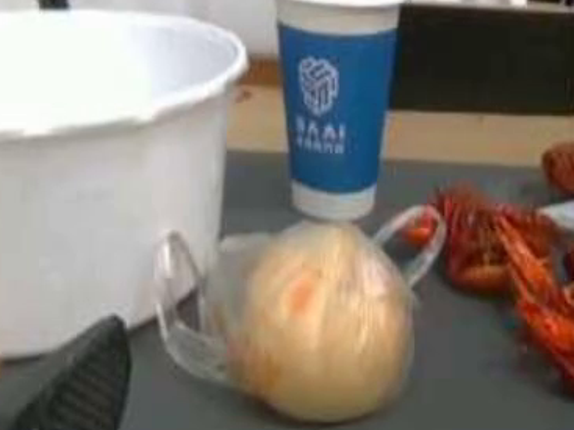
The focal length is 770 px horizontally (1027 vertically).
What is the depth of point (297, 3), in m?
0.457
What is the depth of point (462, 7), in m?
0.712
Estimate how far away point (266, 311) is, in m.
0.318
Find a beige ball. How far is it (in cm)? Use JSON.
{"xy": [322, 344], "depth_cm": 31.2}
